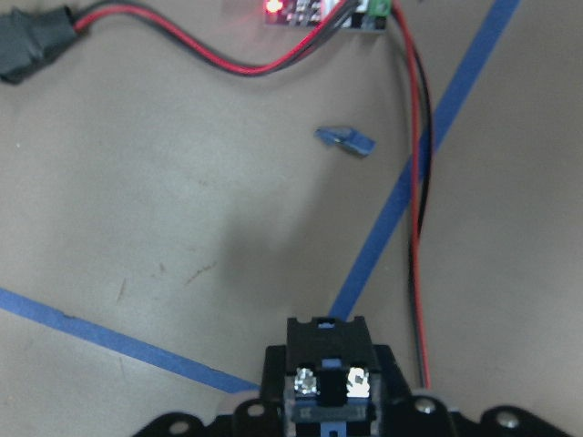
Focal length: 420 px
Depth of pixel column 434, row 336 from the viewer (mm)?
Somewhere near 213 mm.
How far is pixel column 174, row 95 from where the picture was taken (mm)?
Roughly 178 mm from the viewpoint.
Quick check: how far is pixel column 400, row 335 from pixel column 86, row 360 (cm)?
Best guess: 15.5 cm.
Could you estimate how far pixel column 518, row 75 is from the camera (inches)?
Close to 7.2 in.
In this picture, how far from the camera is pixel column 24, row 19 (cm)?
About 15.6 cm from the camera.
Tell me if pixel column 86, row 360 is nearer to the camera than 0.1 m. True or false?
False.
